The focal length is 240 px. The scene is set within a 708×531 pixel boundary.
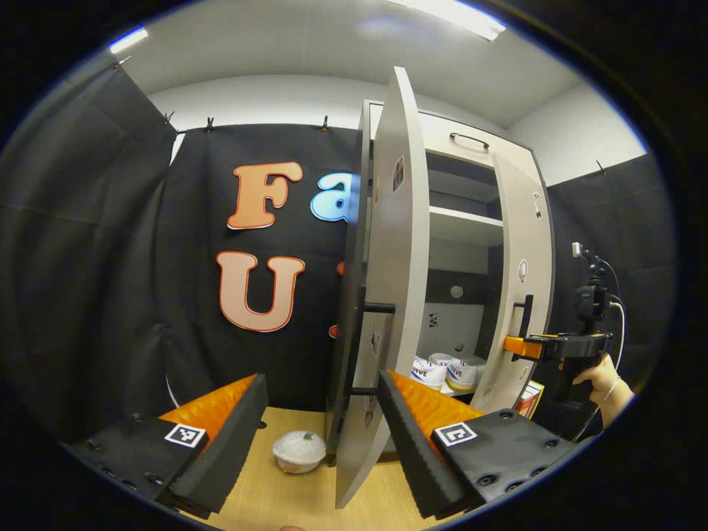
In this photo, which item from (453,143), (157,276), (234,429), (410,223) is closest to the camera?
(234,429)

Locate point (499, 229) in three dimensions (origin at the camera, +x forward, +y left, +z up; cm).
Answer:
(54.2, -39.5, 10.8)

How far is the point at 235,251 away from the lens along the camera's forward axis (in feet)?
2.39

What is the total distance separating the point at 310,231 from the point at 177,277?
0.51 m

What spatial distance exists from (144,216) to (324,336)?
79.3 centimetres

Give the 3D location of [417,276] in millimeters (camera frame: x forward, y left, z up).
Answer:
(174, -48, -9)

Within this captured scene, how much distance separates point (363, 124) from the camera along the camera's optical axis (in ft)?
1.51

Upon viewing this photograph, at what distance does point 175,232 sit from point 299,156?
0.56 m

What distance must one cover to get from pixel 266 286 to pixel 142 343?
0.49 metres

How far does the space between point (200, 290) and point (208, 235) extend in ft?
0.75

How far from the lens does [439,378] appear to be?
1.517 ft

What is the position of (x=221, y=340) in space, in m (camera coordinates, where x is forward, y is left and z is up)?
(0.704, 0.462, -0.306)

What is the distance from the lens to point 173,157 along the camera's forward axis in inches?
25.96

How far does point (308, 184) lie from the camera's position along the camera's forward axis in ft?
2.60

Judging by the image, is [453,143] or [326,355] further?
[326,355]

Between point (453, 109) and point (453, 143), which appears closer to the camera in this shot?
point (453, 143)

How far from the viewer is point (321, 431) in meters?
0.63

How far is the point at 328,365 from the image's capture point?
0.77m

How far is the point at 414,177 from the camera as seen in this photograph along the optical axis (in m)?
0.18

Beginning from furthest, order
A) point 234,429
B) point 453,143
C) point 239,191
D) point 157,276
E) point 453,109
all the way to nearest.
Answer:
point 453,109 > point 239,191 > point 157,276 > point 453,143 > point 234,429

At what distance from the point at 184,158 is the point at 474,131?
3.373 feet

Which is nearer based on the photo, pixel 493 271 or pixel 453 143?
pixel 453 143

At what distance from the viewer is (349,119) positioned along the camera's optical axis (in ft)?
3.17
